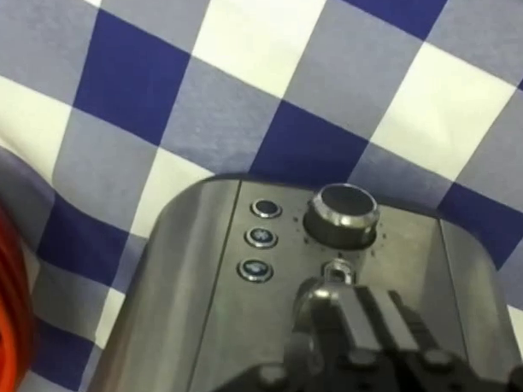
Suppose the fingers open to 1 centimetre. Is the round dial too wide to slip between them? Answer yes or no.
yes
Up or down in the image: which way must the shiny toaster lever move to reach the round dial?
up
